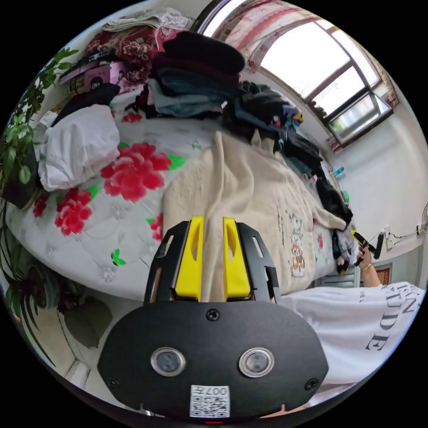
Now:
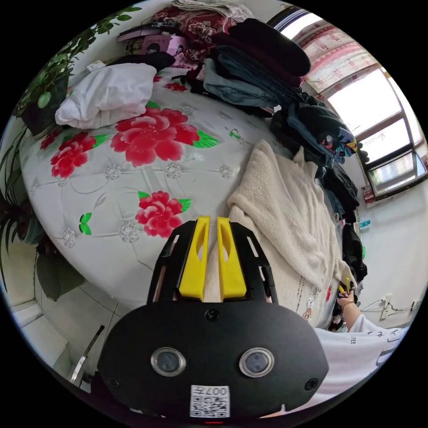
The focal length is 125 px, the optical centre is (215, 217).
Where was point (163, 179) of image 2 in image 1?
[159, 205]
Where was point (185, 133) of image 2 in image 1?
[159, 161]
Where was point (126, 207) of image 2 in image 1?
[143, 233]
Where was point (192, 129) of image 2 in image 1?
[163, 155]
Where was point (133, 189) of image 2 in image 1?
[142, 219]
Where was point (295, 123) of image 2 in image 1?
[243, 115]
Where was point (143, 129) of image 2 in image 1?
[125, 170]
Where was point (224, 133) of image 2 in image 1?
[187, 149]
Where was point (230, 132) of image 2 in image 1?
[192, 145]
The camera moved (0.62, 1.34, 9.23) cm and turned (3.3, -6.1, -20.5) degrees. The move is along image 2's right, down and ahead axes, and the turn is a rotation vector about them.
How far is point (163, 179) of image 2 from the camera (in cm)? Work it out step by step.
Same point in image 1: (159, 205)
Lens distortion: too large to triangulate
Estimated depth ~ 21.0 cm
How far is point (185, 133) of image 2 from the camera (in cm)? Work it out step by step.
Same point in image 1: (159, 161)
Lens distortion: too large to triangulate
Estimated depth ~ 25.1 cm
